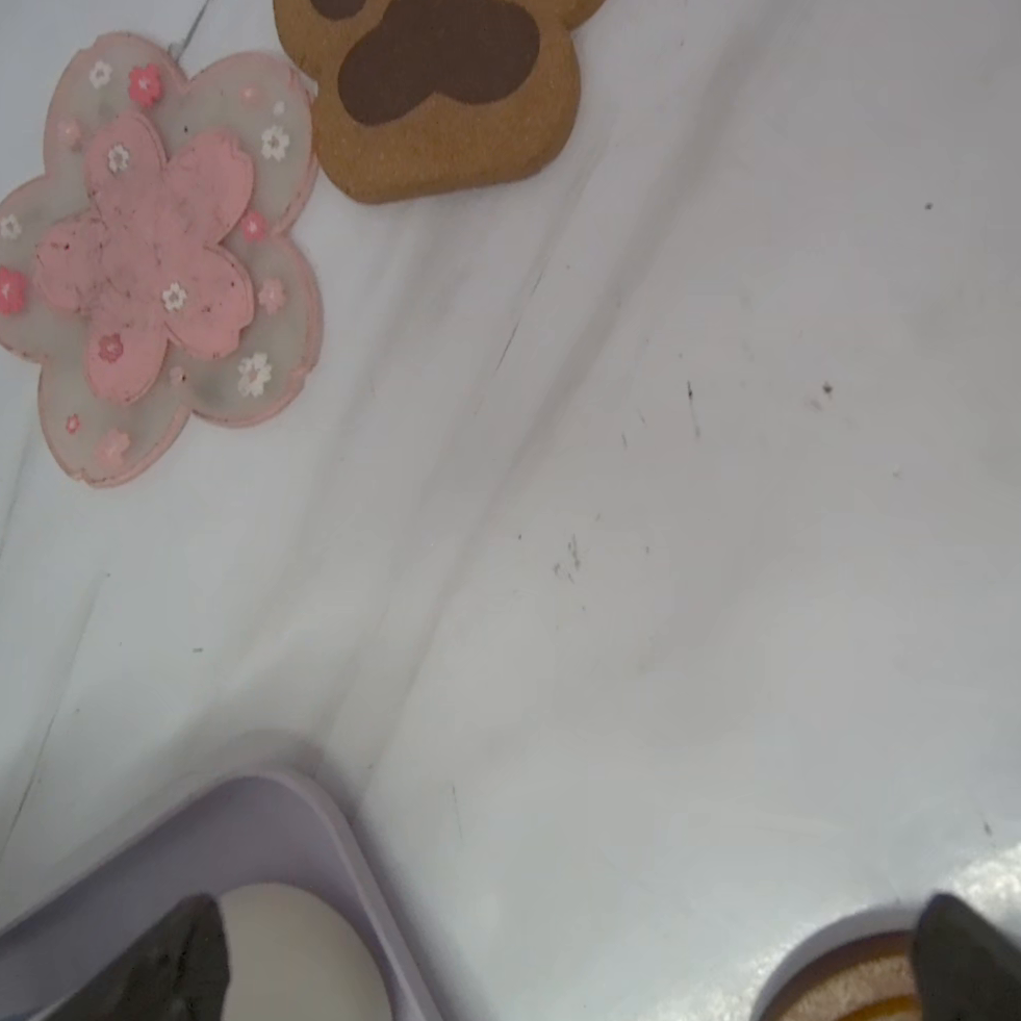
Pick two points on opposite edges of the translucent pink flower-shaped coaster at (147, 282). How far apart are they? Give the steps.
Physical span ≈ 14.7 cm
Edges: (136, 38), (152, 461)
Span in pixels = √((152 - 136)² + (461 - 38)²) = 423 px
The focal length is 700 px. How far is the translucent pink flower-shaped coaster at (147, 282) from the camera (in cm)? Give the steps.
Depth = focal length × physical span / span in pixels = 700 × 14.7 / 423 = 24.3 cm
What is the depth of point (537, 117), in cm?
21.1
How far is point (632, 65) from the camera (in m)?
0.209
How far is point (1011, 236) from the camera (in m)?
0.182
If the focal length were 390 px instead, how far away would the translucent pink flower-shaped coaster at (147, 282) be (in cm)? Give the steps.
Depth = focal length × physical span / span in pixels = 390 × 14.7 / 423 = 13.6 cm
